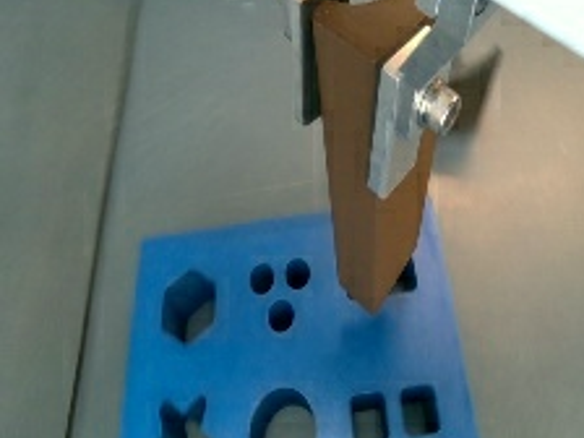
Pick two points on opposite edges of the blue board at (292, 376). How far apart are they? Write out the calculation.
Real size ≈ 22.8 cm
Edge pixels: (129, 376), (465, 376)
Size in pixels = 465 − 129 = 336 px
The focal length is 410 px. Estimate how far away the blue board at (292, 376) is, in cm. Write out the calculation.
Depth = focal length × real size ÷ size in pixels = 410 × 22.8 ÷ 336 = 27.8 cm
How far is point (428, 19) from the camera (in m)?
0.132
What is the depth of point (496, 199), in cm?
37.2
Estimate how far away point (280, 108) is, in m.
0.425
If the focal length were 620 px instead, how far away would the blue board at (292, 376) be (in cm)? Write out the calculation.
Depth = focal length × real size ÷ size in pixels = 620 × 22.8 ÷ 336 = 42.1 cm
